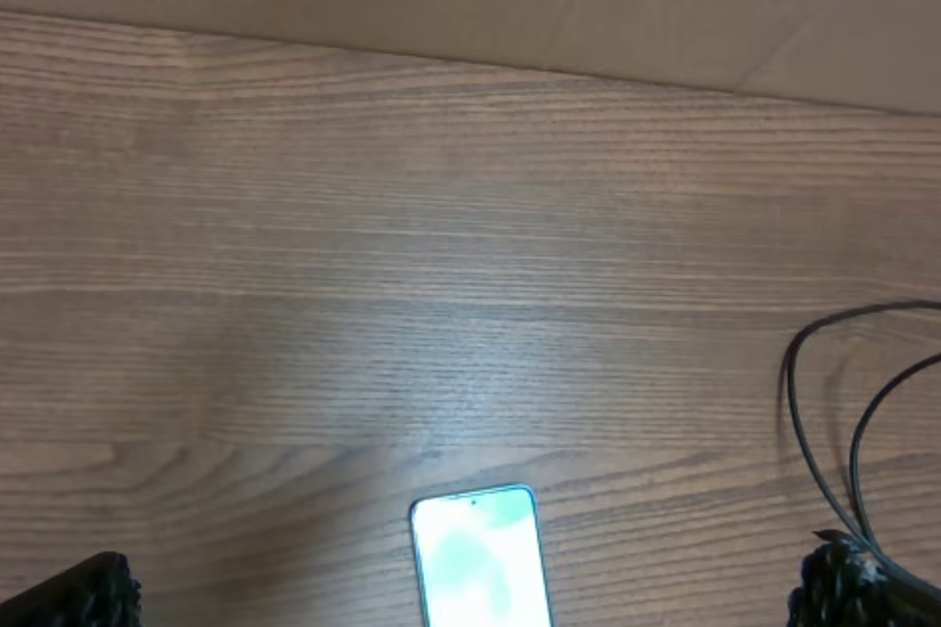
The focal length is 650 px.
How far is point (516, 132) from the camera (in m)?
0.43
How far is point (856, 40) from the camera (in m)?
0.41
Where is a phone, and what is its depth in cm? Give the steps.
Position in the image: (476, 534)
Opposite edges: (425, 616), (548, 599)
Size in the image = √((548 - 425)² + (616 - 599)²) = 124 px
Real size ≈ 7.4 cm
Depth = focal length · real size / size in the image = 650 · 7.4 / 124 = 38.8 cm
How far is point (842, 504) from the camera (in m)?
0.44
